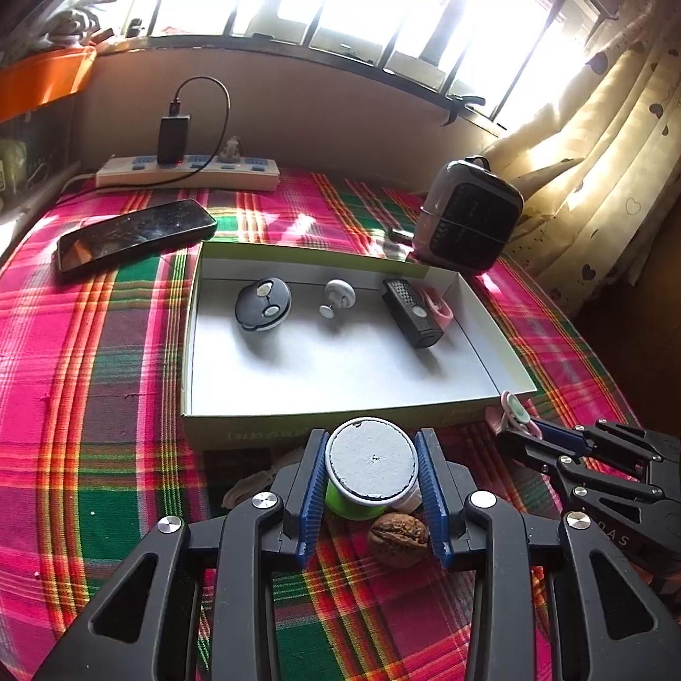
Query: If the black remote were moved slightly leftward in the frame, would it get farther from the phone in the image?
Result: No.
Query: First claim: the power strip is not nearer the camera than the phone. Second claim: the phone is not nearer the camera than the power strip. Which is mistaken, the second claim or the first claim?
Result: The second claim.
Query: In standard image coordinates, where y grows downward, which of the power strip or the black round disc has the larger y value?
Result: The black round disc.
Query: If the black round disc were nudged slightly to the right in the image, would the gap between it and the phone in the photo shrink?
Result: No.
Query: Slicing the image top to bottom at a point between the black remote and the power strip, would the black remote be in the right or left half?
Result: Right.
